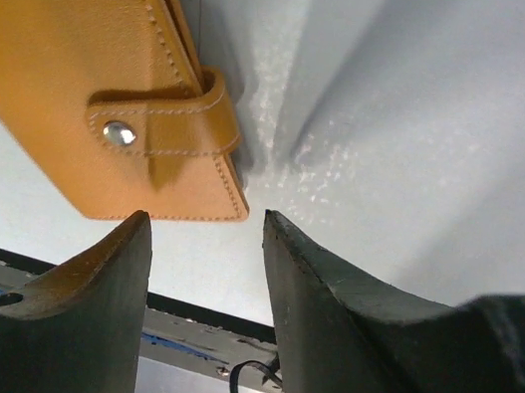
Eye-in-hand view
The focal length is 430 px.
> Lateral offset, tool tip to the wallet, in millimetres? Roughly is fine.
Left 36 millimetres.
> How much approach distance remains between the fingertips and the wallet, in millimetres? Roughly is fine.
10 millimetres.
